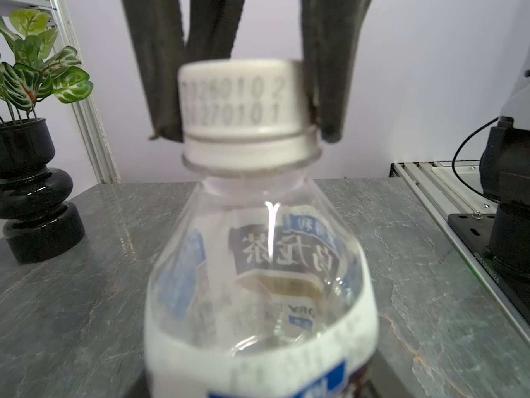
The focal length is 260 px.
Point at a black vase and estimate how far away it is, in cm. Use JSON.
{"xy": [9, 153], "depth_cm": 32.5}
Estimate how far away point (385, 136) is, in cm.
56.0
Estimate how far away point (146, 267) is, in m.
0.338
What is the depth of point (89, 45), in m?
0.588
